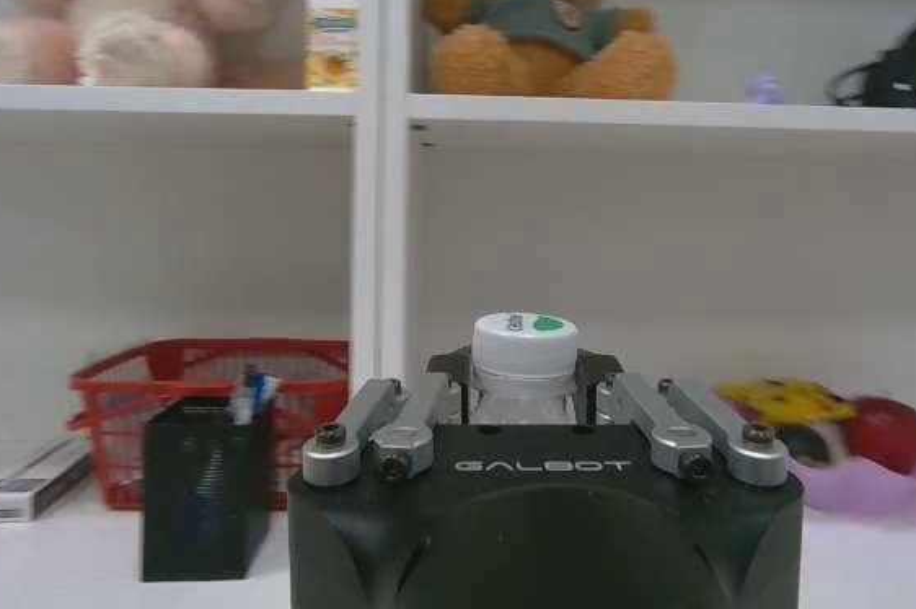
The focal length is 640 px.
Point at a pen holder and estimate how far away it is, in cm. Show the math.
Pixel: (204, 487)
Edges: (145, 489), (269, 489)
Size in pixels = 269 − 145 = 124 px
Real size ≈ 8.4 cm
Distance = focal length × real size / size in pixels = 640 × 8.4 / 124 = 43.4 cm
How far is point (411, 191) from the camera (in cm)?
51.4
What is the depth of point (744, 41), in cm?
70.8
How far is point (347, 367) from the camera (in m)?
0.681
